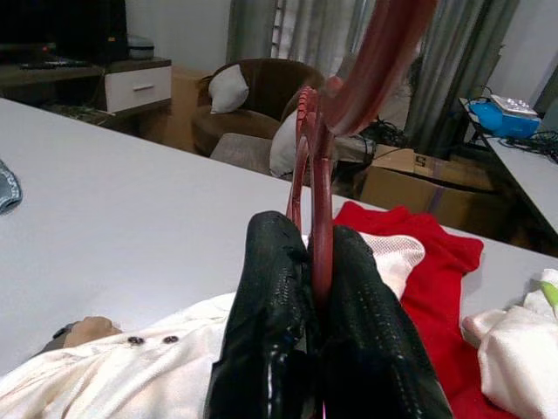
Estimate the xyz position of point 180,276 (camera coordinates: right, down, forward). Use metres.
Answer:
(-0.112, 0.079, 0.409)

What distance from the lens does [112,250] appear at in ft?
1.419

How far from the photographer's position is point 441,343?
32.9 cm

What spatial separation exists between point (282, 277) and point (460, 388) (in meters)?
0.294

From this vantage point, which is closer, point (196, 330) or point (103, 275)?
point (196, 330)

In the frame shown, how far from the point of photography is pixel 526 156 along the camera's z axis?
101.7 centimetres

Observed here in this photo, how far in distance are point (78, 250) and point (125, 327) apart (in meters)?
0.142

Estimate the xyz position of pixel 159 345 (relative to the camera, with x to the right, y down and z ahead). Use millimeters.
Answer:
(-82, 95, 245)

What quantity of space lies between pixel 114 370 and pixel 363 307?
213 millimetres

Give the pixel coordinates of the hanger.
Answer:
(317, 167)

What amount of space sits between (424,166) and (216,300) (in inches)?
47.47

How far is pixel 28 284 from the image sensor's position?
0.371 metres

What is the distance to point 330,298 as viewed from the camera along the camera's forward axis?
0.068 m

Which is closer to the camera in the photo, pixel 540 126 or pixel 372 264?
pixel 372 264

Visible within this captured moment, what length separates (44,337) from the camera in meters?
0.320

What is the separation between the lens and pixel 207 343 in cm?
24.4

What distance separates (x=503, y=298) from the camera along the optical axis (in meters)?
0.450
